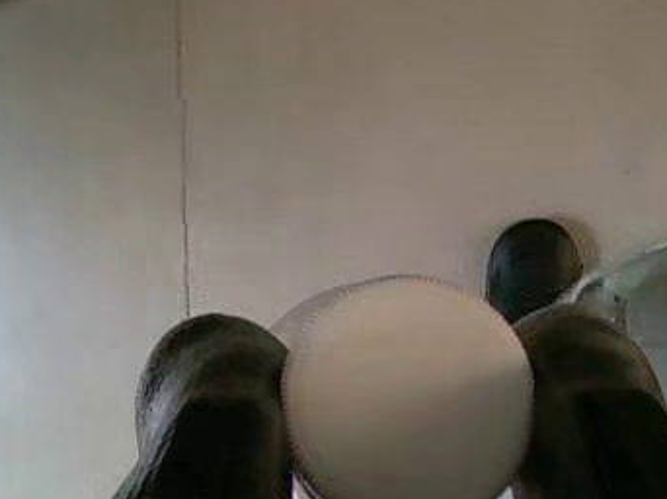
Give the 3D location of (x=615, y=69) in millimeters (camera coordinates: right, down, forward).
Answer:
(214, -136, 610)

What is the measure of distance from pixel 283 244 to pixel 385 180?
0.10 m

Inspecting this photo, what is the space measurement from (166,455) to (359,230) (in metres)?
0.59

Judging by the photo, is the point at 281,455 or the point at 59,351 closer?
the point at 281,455

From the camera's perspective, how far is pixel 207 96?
0.67 m

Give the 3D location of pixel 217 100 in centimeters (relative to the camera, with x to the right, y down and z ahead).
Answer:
(-9.5, -12.2, 66.8)

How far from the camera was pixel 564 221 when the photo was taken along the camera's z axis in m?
0.62

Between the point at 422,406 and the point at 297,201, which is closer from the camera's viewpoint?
the point at 422,406

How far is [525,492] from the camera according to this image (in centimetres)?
8.6

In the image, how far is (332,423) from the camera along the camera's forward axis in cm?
8.2

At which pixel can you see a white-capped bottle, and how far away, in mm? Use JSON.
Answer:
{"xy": [406, 406], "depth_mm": 83}

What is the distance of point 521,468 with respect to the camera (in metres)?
0.09

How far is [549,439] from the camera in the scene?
0.258ft

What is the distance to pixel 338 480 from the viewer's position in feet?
0.27

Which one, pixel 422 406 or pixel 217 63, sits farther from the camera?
pixel 217 63

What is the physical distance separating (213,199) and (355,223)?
0.12 metres

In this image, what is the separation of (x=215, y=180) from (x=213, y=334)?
1.946 feet

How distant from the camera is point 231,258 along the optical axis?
2.238ft
